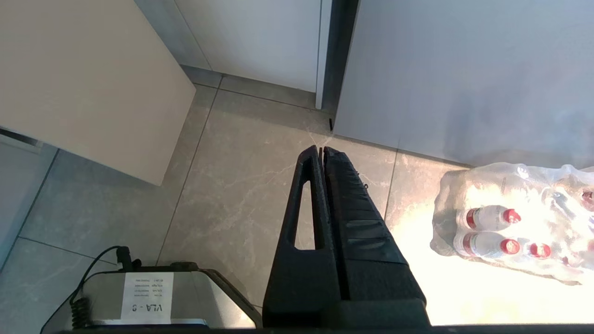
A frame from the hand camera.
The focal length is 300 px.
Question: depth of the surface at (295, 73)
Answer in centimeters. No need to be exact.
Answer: It's 78 cm away.

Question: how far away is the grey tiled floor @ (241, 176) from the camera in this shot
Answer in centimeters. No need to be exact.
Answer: It's about 90 cm away.

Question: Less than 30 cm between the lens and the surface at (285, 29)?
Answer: No.

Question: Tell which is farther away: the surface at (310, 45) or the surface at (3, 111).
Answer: The surface at (310, 45) is the more distant one.

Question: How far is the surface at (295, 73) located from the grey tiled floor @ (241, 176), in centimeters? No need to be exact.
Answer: Best guess: 34 cm.

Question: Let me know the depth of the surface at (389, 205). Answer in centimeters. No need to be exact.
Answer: That's 86 cm.

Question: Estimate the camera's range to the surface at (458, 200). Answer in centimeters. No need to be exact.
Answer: Depth: 84 cm.

